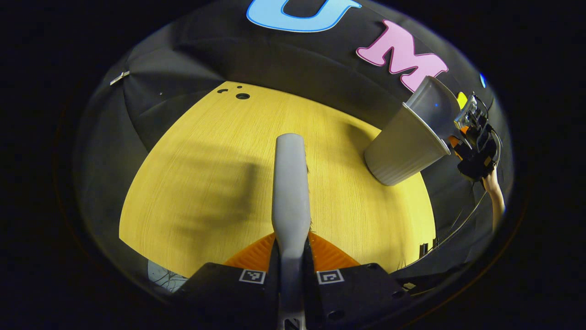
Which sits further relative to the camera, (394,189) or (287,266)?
(394,189)

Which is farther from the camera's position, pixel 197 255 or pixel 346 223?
pixel 346 223

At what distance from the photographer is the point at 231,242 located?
216 mm

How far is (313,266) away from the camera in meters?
0.080

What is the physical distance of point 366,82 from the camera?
422 millimetres

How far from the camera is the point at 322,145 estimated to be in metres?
0.439

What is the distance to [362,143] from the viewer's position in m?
0.519

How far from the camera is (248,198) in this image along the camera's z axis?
280 mm

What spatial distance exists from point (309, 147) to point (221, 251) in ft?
1.196

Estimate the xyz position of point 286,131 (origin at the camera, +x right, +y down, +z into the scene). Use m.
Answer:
(-0.018, -0.125, 0.431)

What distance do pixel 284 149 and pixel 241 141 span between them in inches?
9.50

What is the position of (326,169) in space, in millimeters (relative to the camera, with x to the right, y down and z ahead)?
(92, 7, 385)

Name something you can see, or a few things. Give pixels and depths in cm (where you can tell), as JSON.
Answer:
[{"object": "dustpan", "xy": [432, 107]}, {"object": "garbage bin", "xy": [403, 146], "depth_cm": 30.7}, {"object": "small broom", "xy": [289, 183], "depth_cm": 13.6}]

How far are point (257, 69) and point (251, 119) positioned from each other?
0.292m

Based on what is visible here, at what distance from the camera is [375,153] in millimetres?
406

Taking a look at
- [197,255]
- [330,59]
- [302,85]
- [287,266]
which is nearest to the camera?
[287,266]

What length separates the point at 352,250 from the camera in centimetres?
26.3

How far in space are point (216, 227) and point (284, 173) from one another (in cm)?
19.7
